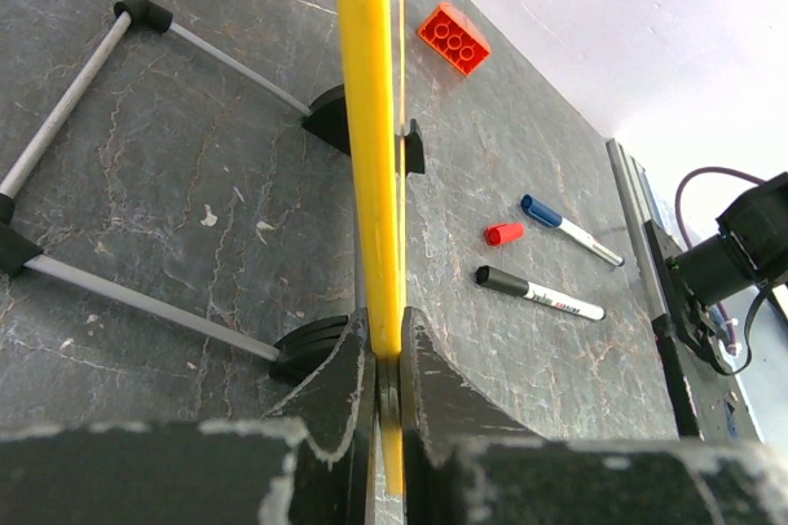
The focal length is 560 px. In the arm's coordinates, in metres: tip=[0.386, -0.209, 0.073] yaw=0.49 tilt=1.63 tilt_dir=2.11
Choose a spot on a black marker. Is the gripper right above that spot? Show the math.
Black marker: at (540, 295)
Where the gripper would land: (271, 415)
Gap right in the picture ≈ 0.170 m
Gap up in the picture ≈ 0.137 m
Picture right, in the arm's axes = (cos(yaw), sin(yaw)) = (cos(0.49), sin(0.49)) = (0.882, 0.471)
Picture up, in the arm's axes = (-sin(yaw), cos(yaw)) = (-0.471, 0.882)
Move = gap right × picture right + gap up × picture up = 0.170 × (0.882, 0.471) + 0.137 × (-0.471, 0.882) = (0.085, 0.201) m
Target = tip + move = (0.386, -0.209) + (0.085, 0.201) = (0.471, -0.008) m
Distance to move = √(0.085² + 0.201²) = 0.218 m
Lined up (within 0.02 m)? 0.218 ≥ 0.02, so no
